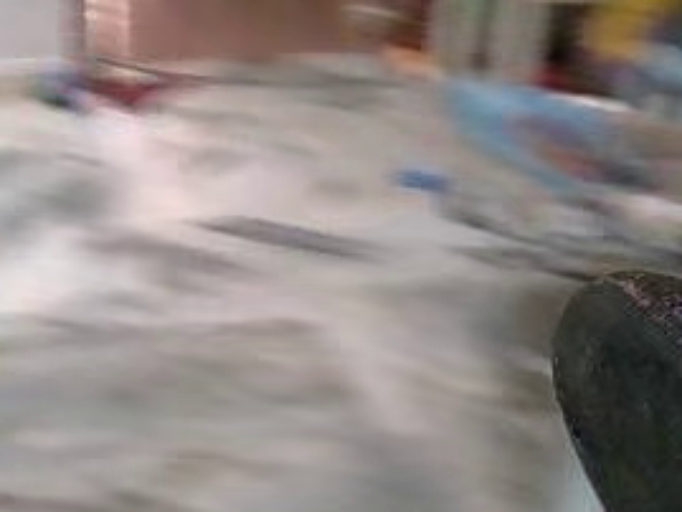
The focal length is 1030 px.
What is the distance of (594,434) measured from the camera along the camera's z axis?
10.1cm

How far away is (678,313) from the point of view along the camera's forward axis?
9.2 cm

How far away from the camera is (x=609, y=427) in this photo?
0.097 m

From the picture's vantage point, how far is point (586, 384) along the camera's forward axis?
0.103 meters

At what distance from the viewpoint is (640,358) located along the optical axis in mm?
92
